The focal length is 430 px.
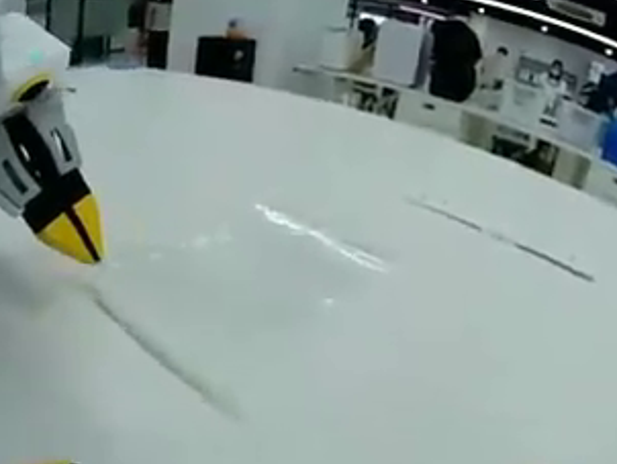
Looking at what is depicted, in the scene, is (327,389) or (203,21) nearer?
(327,389)

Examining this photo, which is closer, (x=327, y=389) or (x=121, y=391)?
(x=121, y=391)

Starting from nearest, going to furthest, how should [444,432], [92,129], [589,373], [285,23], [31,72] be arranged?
[31,72], [444,432], [589,373], [92,129], [285,23]

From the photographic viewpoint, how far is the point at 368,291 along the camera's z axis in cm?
37.4

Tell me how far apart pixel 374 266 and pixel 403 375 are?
147 millimetres

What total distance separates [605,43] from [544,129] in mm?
3299

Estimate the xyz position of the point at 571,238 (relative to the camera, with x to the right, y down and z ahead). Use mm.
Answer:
(441, 4, 631)

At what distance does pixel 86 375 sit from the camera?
227 mm

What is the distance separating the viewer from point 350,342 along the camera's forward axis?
0.31 m

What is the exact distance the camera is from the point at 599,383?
0.989ft

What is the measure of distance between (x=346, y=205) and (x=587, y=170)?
6.451 ft

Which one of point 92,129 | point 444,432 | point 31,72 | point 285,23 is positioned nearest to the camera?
point 31,72

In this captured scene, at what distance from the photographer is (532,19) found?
4.06 m

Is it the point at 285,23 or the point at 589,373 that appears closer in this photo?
the point at 589,373

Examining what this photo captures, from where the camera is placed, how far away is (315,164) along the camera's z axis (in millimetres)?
691

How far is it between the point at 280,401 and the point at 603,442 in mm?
243

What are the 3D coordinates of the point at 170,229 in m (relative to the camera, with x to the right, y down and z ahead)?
(-0.135, -0.003, 0.410)

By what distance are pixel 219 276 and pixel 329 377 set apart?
0.437 feet

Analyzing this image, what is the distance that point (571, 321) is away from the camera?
15.23 inches

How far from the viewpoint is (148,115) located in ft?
2.74

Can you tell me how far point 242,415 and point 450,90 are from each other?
2251 mm

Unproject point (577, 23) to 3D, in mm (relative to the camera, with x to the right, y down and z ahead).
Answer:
(3071, -2422, 3823)

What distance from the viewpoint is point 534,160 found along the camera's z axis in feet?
12.24
